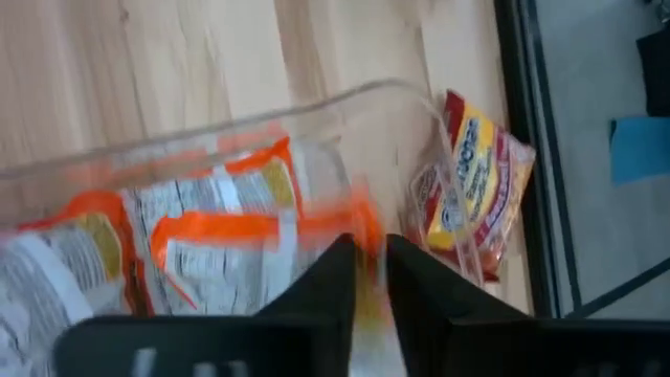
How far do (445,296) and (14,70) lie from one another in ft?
0.78

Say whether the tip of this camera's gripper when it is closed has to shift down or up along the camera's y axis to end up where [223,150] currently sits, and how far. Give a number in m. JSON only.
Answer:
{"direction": "up", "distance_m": 0.044}

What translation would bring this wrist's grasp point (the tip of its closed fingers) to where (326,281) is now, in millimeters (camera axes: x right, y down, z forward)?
(-14, 1, -37)

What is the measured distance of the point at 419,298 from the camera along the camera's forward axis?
0.07 meters

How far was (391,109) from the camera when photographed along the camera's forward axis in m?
0.28

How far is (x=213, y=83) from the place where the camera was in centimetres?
22.1

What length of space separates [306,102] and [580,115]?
2.21m

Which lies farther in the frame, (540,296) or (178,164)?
(540,296)

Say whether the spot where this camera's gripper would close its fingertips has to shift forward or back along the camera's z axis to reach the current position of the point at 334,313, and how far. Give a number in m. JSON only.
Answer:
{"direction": "back", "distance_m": 0.050}

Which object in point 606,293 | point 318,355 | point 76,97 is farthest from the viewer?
point 606,293

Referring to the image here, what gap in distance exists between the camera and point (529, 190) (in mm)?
343

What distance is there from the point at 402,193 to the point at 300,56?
0.440 feet

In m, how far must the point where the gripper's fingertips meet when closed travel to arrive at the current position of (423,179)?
0.20

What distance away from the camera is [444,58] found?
0.31 metres

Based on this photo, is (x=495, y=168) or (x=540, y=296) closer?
(x=495, y=168)

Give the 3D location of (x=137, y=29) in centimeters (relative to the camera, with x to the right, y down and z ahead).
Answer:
(-12.3, -9.6, 20.2)

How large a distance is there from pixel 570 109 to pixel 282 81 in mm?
2141

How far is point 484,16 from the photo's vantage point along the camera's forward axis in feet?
1.10

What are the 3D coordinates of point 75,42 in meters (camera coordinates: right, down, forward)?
(-0.149, -0.082, 0.188)

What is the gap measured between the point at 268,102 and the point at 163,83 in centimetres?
6.6

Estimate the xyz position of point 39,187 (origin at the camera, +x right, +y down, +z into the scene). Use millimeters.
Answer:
(-161, -1, 179)

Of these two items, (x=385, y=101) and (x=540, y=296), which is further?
(x=540, y=296)

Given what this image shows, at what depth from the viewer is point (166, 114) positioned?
20.8 centimetres

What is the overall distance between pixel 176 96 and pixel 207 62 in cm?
3.1

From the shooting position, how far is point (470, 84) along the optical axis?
32.3 cm

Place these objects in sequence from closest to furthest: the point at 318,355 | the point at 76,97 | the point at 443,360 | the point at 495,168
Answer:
the point at 318,355 → the point at 443,360 → the point at 76,97 → the point at 495,168

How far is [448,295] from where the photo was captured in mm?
66
